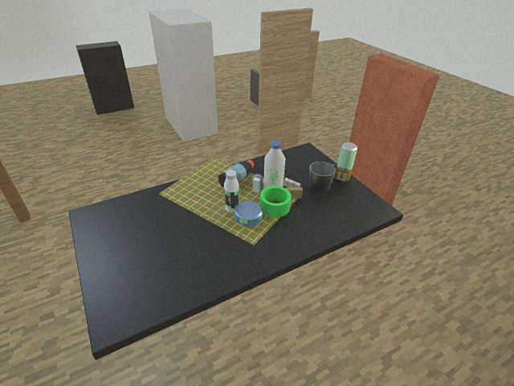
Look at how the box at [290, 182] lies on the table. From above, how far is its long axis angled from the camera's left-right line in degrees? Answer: 35
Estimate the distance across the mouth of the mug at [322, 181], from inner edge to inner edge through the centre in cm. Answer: 8.3
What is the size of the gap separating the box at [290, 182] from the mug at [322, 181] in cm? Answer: 3.6
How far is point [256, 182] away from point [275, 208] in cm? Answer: 13.4
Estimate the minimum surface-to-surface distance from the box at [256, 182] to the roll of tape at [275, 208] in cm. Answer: 3.9
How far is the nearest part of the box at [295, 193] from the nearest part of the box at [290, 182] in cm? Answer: 2.0
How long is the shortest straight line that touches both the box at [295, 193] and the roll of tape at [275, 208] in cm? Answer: 1.2
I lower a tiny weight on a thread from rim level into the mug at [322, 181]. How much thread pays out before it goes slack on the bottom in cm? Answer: 6.4
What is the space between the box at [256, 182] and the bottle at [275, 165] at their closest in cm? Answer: 1.2
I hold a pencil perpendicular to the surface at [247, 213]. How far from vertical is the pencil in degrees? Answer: 1
